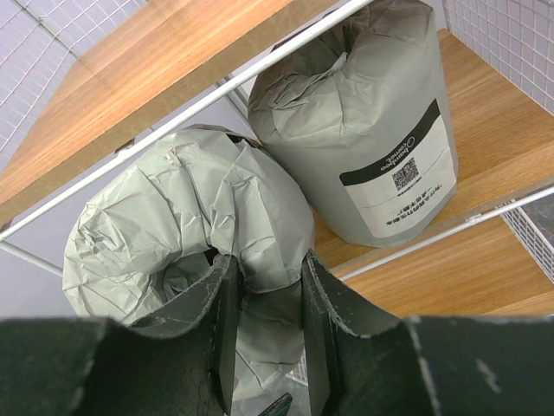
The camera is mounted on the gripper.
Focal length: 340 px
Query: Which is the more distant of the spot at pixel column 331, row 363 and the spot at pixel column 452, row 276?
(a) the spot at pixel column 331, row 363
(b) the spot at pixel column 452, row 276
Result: b
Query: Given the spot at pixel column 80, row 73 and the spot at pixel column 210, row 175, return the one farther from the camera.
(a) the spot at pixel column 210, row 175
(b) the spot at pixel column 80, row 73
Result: b
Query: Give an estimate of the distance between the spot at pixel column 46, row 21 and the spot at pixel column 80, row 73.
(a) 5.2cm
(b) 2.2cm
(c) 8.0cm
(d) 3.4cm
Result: c
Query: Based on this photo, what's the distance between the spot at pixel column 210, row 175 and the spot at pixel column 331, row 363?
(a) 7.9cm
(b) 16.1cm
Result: a
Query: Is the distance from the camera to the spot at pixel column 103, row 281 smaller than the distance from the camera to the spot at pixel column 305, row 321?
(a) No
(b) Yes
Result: a
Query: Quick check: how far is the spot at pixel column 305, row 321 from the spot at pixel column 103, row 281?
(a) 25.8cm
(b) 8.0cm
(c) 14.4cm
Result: b
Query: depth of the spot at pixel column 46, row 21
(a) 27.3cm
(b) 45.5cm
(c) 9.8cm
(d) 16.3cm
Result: a
